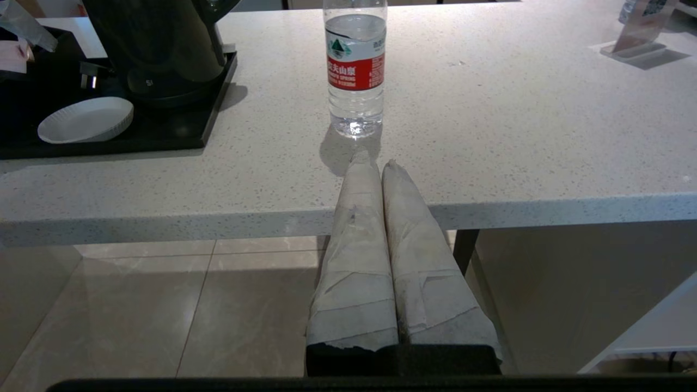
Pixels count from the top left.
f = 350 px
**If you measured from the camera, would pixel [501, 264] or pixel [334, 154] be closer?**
Pixel [334, 154]

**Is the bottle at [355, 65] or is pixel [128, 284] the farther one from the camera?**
Pixel [128, 284]

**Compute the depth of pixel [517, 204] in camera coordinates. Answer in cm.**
30.6 cm

